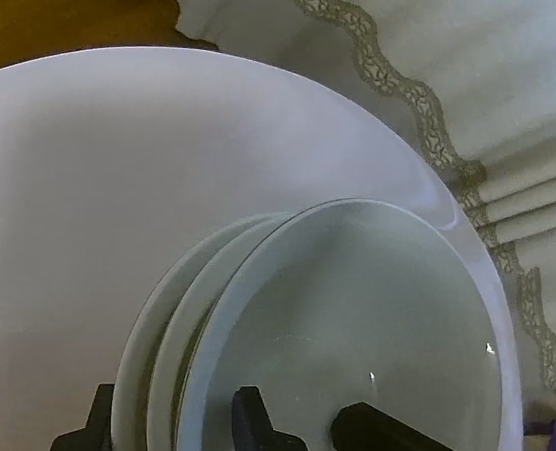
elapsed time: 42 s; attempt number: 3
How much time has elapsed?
42 s
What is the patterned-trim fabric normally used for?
Covering a window, as a curtain
Range to the point at column 49, row 223?
17.7 centimeters
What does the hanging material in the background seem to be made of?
Fabric
How far does the camera sit from the point at column 193, row 189?
22.3 centimeters
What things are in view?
A stack of pale round dishes on a white round surface, dark gripper fingers, a pale curtain with patterned trim, and something brown in the corner.
